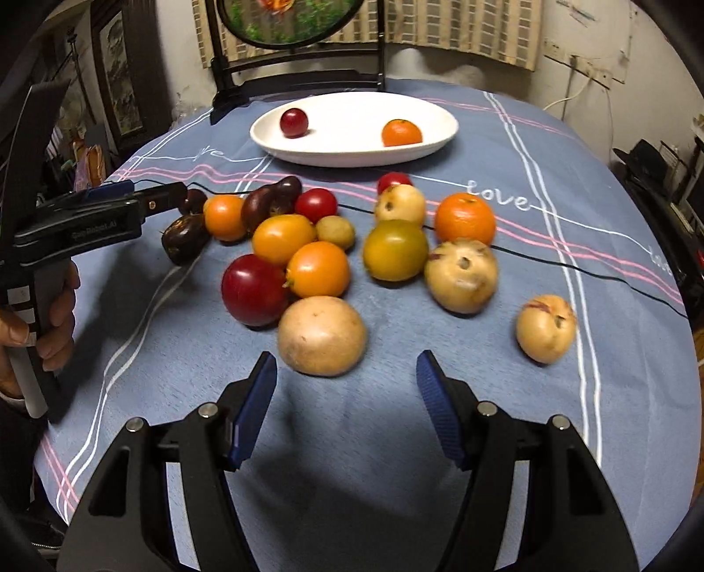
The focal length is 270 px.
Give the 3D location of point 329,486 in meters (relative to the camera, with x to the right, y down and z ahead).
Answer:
(-0.008, 0.091, 0.099)

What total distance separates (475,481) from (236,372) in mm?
129

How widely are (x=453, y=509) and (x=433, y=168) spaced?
0.278 metres

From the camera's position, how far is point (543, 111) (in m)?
0.392

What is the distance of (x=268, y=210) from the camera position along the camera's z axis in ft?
0.597

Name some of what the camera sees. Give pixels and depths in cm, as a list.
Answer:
- pale tan fruit [322, 335]: 12.0 cm
- white oval plate [352, 152]: 20.8 cm
- dark red plum [294, 122]: 28.4 cm
- small orange [401, 133]: 23.4 cm

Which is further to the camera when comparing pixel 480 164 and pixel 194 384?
pixel 480 164

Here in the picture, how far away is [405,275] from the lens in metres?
0.156

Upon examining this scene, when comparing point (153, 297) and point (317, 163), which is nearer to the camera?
point (153, 297)

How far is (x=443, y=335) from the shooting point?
144 mm

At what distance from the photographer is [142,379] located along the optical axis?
0.428ft

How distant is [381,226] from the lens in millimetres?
158

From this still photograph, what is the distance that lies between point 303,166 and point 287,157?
30mm

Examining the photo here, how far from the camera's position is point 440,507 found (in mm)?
89

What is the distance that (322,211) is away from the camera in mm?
189

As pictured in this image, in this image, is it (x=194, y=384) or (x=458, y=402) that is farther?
(x=194, y=384)

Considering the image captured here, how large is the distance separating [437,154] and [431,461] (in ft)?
0.948

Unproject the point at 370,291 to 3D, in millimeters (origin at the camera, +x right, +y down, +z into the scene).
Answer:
(14, 2, 167)
